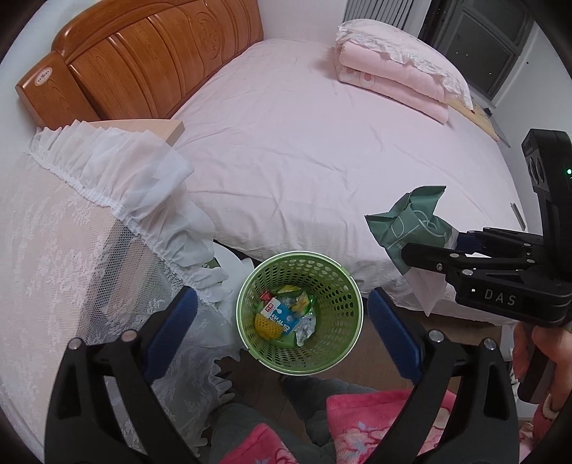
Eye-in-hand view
Q1. how far between the spot at (217, 137) and the spot at (325, 185)
1: 14.5 inches
2: 9.3 inches
A1. 1

Q2. What's the spatial distance between the spot at (460, 254) and the spot at (425, 87)?
1: 41.9 inches
2: 19.8 inches
A2. 1

Q3. The spot at (309, 337) nearer to the lens than the spot at (460, 254)?
1: Yes
2: No
A3. 2

Q4. Work out how far the spot at (453, 171) is from the camera's viewpoint.
1: 6.1 inches
2: 12.8 inches
3: 26.9 inches
A4. 3

Q5. How far would I have to move to get from the spot at (453, 171) to the spot at (382, 114) in a straight line?
1: 29.5 inches
2: 15.5 inches
A5. 2

Q6. distance from camera to the spot at (325, 185)?
1: 85.5 inches
2: 44.2 inches
3: 22.9 inches
A6. 3

Q7. Is the spot at (382, 114) less than 20 inches from the camera?
1: Yes
2: No
A7. 2

Q8. What distance separates the spot at (217, 137) from the camera?
1: 17.2 inches
2: 24.8 inches
3: 11.9 inches
4: 8.2 inches
A8. 2

